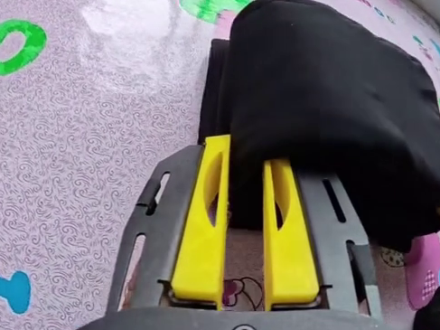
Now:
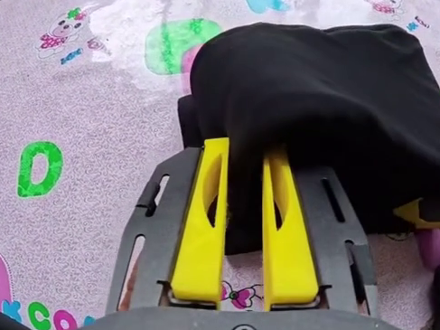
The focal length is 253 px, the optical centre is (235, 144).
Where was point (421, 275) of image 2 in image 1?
[404, 308]
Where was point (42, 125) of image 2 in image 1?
[37, 8]
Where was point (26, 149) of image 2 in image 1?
[5, 23]
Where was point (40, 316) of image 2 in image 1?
out of view
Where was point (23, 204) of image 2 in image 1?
out of view
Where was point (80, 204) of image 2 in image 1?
[43, 102]
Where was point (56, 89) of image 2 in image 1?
out of view
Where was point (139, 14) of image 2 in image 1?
out of view
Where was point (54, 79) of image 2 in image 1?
out of view
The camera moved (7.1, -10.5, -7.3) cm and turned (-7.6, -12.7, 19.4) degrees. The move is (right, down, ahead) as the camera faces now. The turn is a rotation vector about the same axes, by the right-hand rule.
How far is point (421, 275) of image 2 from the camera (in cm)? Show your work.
In image 1: (404, 308)
Lens distortion: too large to triangulate
Depth ≈ 30.0 cm
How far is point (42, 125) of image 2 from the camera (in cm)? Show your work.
In image 1: (37, 8)
Lens distortion: too large to triangulate
Depth ≈ 38.5 cm
